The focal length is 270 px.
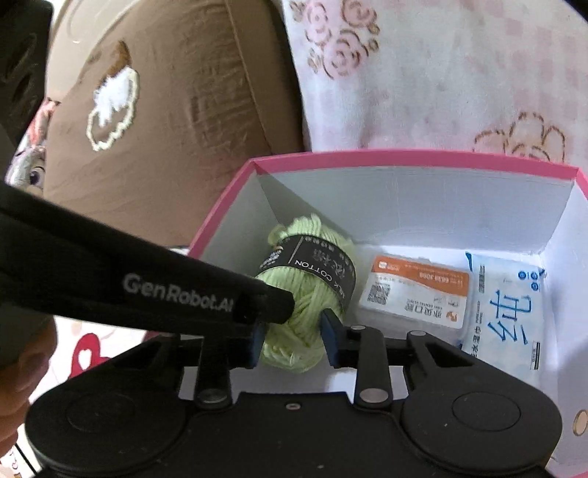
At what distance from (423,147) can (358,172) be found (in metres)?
0.06

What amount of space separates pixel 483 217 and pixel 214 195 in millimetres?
244

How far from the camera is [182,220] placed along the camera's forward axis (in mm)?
277

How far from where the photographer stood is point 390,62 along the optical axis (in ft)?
0.49

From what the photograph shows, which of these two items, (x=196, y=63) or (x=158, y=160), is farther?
(x=158, y=160)

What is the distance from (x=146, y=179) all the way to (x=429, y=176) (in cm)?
27.1

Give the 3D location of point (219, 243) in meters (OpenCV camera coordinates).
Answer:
(-0.054, -0.009, 0.199)

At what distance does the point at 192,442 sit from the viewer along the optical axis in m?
0.04

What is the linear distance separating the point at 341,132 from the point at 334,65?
0.06m

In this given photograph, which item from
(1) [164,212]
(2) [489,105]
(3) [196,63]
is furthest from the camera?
(1) [164,212]

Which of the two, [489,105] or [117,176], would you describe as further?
[117,176]

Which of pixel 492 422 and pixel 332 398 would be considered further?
pixel 332 398

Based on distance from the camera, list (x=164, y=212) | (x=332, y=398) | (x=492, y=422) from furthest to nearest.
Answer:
(x=164, y=212) > (x=332, y=398) > (x=492, y=422)

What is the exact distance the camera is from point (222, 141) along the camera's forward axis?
8.70 inches

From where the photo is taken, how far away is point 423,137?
0.18 metres

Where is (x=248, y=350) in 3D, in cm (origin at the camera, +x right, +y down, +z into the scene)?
(-1.5, 3.2, 8.9)

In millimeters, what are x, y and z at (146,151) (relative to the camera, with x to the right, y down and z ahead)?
(-147, -105, 235)

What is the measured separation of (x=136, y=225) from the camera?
30.1 cm

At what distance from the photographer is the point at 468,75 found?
13.3cm

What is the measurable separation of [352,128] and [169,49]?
181 millimetres

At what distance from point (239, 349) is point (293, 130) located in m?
0.21

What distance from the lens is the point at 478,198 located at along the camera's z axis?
18.0cm

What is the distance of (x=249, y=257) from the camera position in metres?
0.23
